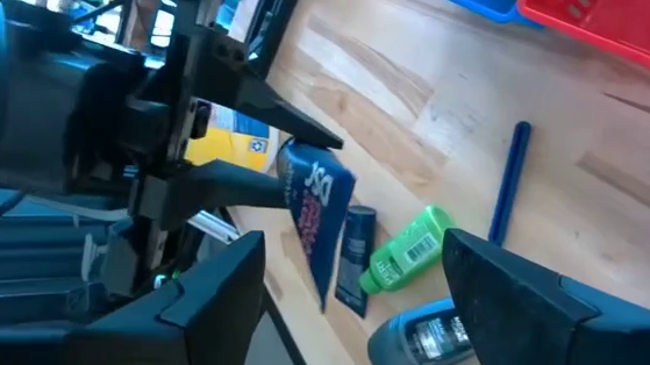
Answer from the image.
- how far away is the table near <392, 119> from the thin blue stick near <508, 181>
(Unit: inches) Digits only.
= 5.1
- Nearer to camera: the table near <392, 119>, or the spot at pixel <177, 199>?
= spot at pixel <177, 199>
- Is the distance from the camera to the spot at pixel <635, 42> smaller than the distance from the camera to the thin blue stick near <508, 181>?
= Yes
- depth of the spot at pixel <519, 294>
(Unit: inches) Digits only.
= 2.8
